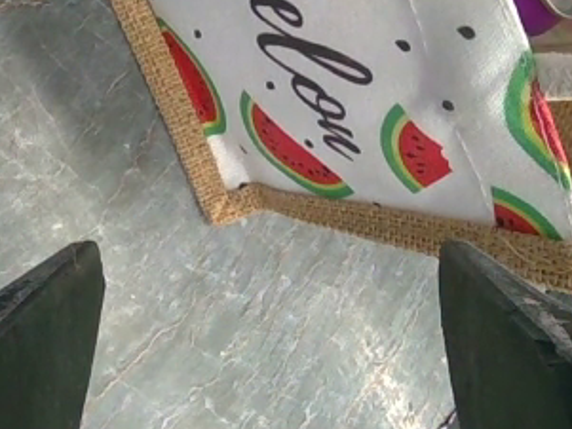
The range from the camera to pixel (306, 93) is 21.5 cm.
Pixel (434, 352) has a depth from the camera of 39.9 cm.
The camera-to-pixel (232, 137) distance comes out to 26.7 cm.
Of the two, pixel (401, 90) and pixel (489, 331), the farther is pixel (401, 90).
